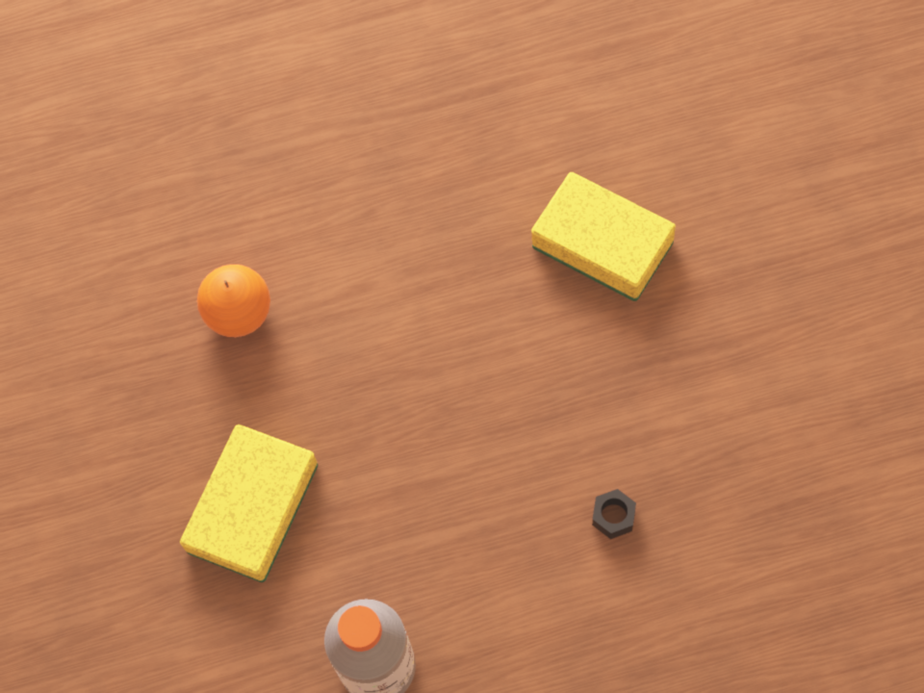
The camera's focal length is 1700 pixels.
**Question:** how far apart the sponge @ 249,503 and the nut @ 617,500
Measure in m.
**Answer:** 0.3 m

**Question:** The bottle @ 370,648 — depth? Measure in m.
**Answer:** 1.2 m

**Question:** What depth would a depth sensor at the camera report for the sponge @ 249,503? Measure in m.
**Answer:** 1.3 m

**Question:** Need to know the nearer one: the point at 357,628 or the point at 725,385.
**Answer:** the point at 357,628

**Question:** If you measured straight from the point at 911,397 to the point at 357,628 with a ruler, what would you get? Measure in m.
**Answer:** 0.5 m

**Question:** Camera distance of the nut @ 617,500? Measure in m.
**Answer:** 1.3 m

